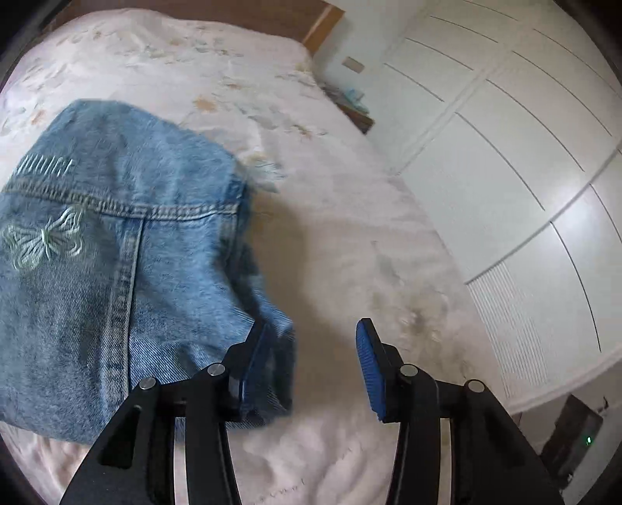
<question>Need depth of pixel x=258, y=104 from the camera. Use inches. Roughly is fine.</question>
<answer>16 in.</answer>
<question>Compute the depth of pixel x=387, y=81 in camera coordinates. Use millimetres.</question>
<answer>1201 mm.</answer>
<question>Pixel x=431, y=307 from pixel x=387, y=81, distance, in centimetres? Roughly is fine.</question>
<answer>157 cm.</answer>
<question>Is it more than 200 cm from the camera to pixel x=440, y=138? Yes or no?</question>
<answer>No.</answer>
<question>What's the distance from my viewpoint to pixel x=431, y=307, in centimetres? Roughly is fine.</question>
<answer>31 cm.</answer>
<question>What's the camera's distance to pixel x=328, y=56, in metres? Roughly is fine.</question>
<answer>1.17 m.</answer>
